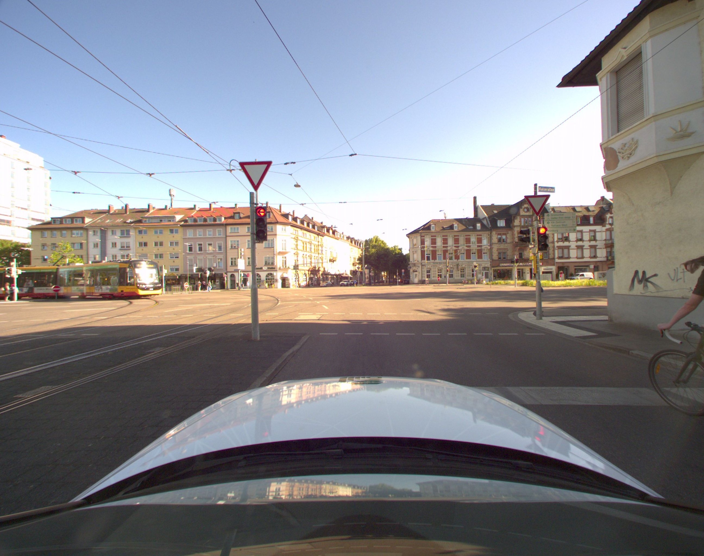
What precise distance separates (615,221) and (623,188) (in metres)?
0.90

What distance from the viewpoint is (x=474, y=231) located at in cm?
5673

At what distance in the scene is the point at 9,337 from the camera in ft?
23.5

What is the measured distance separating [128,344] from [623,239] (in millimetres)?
12943

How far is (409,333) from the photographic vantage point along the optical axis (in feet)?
23.4

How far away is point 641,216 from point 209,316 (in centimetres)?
1407

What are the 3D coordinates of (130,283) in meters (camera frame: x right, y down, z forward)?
(-19.40, 0.58, 22.55)

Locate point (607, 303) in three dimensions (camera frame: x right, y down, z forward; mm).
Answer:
(7329, 776, 7705)

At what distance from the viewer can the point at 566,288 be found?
81.5 feet

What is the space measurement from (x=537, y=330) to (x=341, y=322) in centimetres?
568

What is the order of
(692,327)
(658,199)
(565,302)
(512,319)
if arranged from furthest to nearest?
(565,302) → (512,319) → (658,199) → (692,327)

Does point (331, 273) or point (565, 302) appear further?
point (331, 273)

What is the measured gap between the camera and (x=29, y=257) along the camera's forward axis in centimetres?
6265

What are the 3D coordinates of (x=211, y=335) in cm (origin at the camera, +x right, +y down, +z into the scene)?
(-379, 152, 685)

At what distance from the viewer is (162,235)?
58503 mm

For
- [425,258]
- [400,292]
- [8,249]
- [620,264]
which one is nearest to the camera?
[620,264]

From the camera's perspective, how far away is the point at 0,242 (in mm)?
65487

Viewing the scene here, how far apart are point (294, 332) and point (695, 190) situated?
9.68 m

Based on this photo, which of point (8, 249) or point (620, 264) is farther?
point (8, 249)

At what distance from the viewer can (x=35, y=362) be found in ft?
15.7

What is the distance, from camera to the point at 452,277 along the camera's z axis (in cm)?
5763

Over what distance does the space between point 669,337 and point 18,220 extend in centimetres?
12574

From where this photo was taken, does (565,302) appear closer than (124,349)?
No
